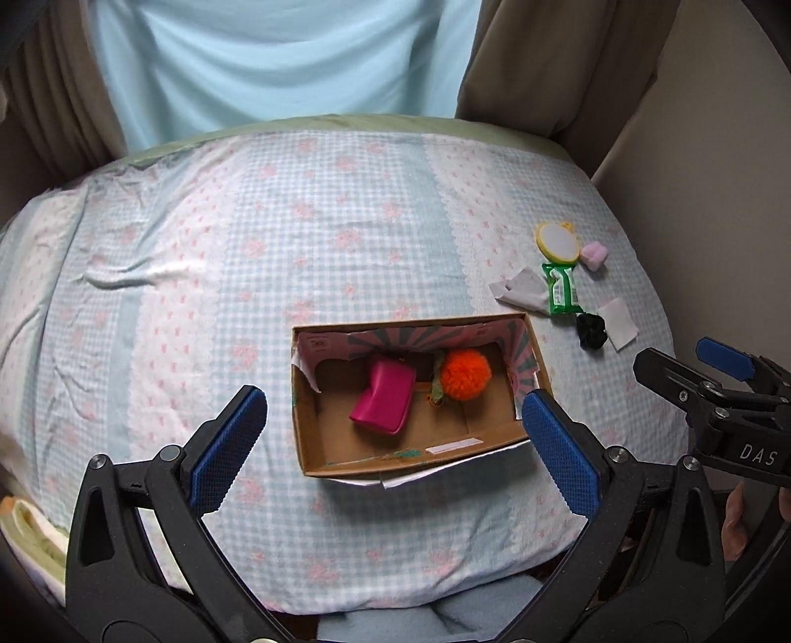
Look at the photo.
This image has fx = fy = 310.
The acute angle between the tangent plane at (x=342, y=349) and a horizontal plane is 81°.
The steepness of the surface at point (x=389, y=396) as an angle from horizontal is 17°.
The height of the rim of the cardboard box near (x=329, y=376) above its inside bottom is 9.9 cm.
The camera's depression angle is 67°.
